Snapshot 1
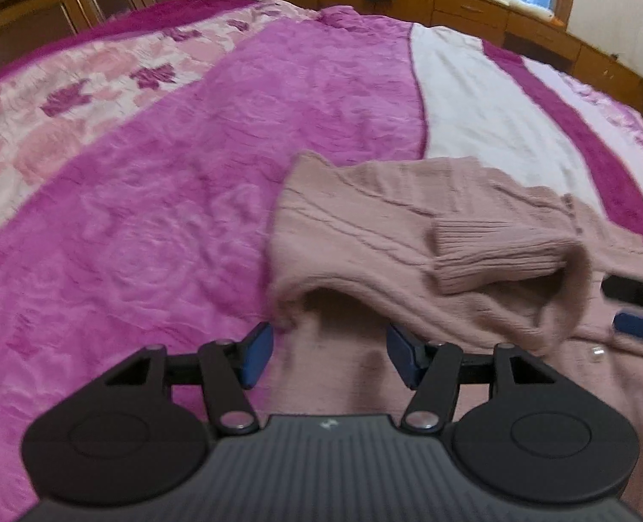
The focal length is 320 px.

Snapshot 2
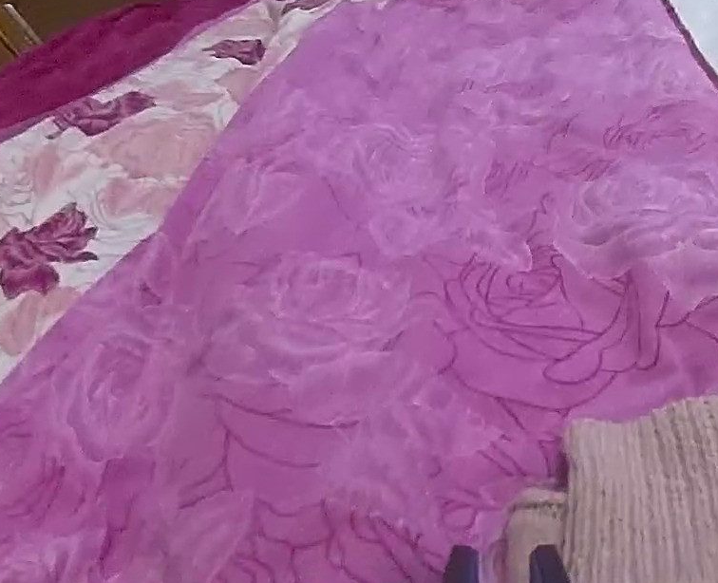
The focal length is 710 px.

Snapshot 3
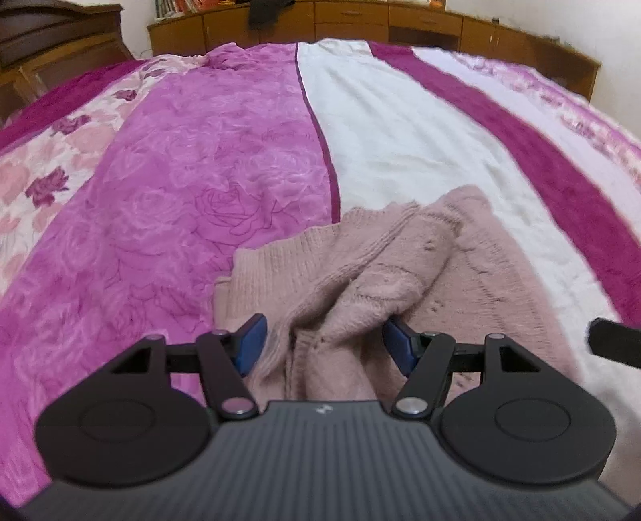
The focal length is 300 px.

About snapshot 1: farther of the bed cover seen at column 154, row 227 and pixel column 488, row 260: the bed cover seen at column 154, row 227
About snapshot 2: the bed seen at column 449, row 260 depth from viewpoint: 31.5 cm
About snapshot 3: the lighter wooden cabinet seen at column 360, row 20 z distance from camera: 168.0 cm
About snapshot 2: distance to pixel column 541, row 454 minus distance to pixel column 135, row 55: -63.6 cm
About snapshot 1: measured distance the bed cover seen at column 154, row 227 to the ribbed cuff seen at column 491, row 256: 25.5 cm
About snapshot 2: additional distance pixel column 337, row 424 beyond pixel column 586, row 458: 4.8 cm
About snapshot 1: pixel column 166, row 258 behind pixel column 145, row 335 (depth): 4.3 cm
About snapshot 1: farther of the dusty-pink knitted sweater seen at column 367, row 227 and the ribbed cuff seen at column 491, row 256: the dusty-pink knitted sweater
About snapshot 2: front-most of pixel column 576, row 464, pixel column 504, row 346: pixel column 576, row 464
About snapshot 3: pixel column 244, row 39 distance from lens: 165.6 cm
